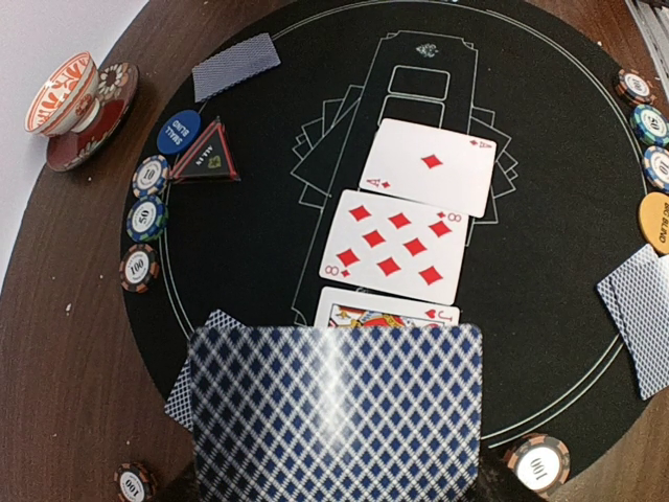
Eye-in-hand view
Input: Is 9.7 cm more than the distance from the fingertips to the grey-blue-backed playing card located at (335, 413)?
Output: yep
